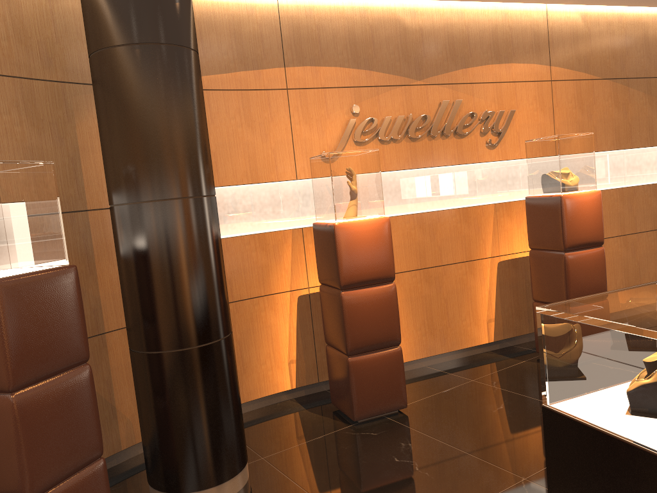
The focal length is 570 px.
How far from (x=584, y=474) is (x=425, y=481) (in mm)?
1495

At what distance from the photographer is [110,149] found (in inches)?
123

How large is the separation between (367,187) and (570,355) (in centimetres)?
239

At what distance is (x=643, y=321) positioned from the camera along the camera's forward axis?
5.75ft

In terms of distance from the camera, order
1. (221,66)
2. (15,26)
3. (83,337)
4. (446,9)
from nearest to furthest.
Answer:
1. (83,337)
2. (15,26)
3. (221,66)
4. (446,9)

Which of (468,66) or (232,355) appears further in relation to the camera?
(468,66)

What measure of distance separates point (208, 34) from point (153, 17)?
4.58 ft

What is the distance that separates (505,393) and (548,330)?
8.80 ft

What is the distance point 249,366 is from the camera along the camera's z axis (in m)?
4.62

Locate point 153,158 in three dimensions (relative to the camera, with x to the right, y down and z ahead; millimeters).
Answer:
(-946, -474, 3077)

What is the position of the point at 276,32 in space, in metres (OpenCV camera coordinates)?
(-0.42, -1.74, 4.63)

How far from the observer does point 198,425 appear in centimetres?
323

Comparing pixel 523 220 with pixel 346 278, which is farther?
pixel 523 220

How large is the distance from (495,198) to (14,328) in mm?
4359

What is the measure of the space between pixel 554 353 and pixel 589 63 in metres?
4.84

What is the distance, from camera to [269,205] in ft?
15.3

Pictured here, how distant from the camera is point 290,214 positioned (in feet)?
15.6

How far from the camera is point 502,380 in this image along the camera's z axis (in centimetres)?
480

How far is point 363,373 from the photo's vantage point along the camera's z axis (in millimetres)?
4160

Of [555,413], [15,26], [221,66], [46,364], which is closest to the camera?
[555,413]

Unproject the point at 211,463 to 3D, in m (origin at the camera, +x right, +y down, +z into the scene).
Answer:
(-0.67, 1.24, 3.27)

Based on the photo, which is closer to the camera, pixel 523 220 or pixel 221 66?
pixel 221 66

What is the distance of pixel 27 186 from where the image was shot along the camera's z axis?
8.43 feet
